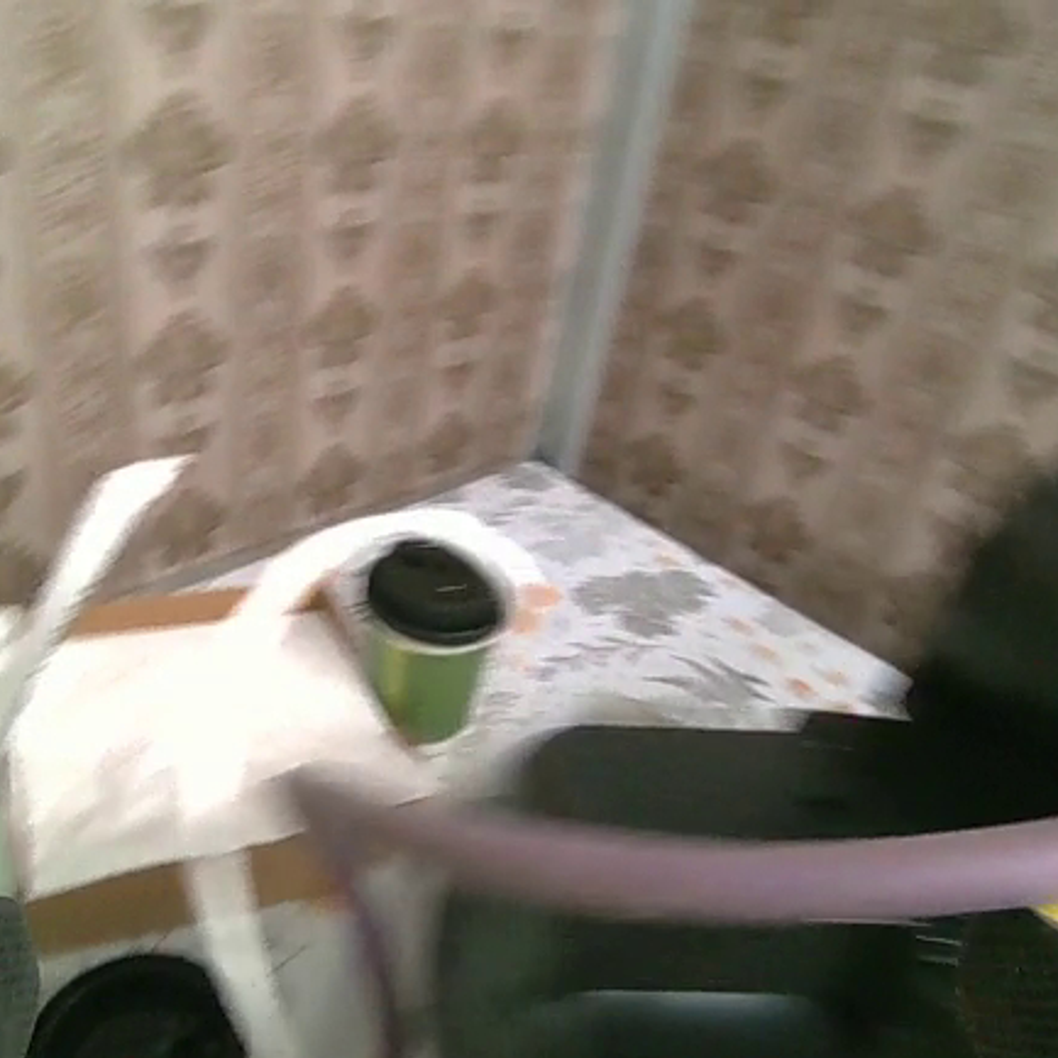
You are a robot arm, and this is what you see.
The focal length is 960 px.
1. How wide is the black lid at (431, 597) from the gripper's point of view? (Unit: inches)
roughly 3.2 in
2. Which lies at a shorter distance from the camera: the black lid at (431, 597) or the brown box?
the brown box
